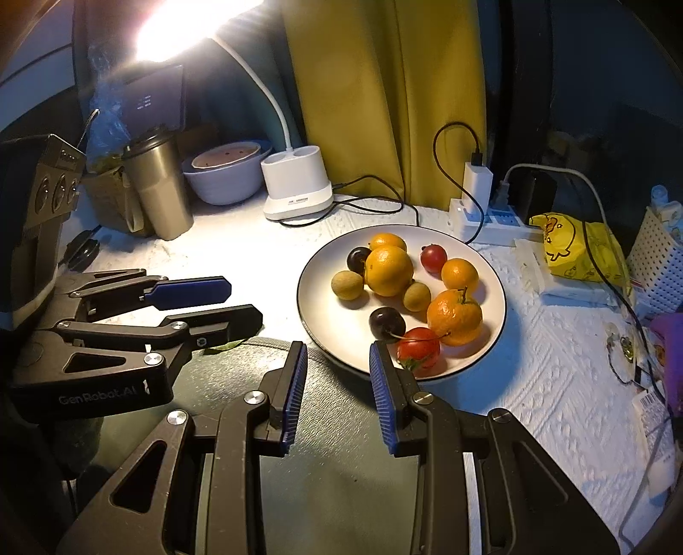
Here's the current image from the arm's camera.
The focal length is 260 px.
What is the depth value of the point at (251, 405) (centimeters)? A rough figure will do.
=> Measured from the camera, the point at (251, 405) is 7 cm away.
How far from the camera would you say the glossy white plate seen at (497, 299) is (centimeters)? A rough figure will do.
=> The glossy white plate seen at (497, 299) appears at a camera distance of 19 cm.
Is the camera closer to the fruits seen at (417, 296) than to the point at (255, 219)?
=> yes
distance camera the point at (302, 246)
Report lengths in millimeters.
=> From the viewpoint of this photo, the point at (302, 246) is 310 mm away.
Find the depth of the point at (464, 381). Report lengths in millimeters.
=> In camera coordinates, the point at (464, 381) has a depth of 169 mm.
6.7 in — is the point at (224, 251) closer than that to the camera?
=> no
